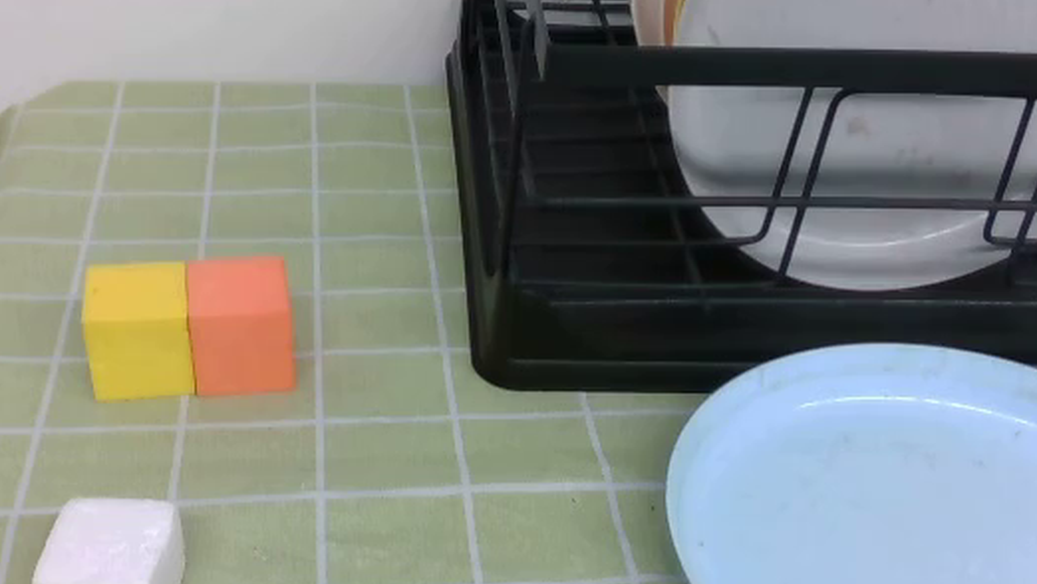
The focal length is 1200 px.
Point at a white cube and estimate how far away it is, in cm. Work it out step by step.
Pixel: (108, 571)
Opposite edges: (35, 564), (182, 577)
Apparent size = √((182 − 35)² + (577 − 564)²) = 148 px
Physical size ≈ 4.5 cm
Distance = focal length × physical size / apparent size = 1200 × 4.5 / 148 = 36.5 cm
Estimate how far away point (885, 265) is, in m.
0.48
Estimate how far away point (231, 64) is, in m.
0.69
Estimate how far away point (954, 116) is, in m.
0.45
